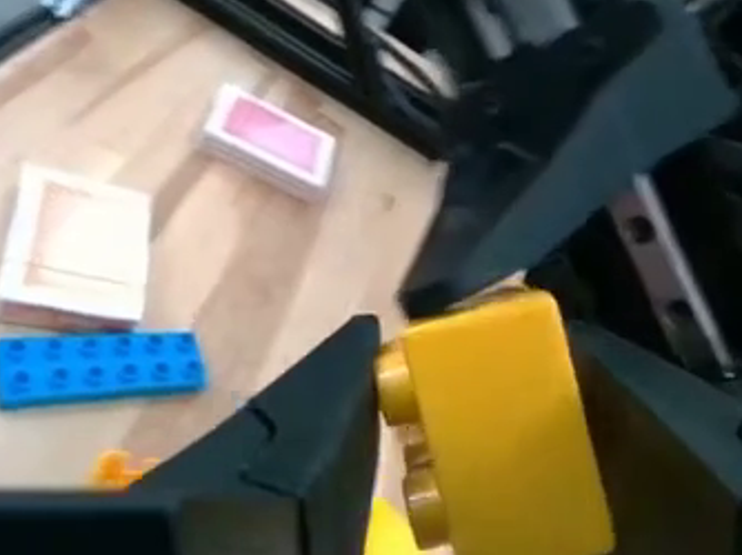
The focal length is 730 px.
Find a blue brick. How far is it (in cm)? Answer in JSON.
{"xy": [56, 369], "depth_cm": 33.1}
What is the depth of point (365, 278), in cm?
50.7
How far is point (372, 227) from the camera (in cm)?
55.0
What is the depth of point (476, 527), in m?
0.086
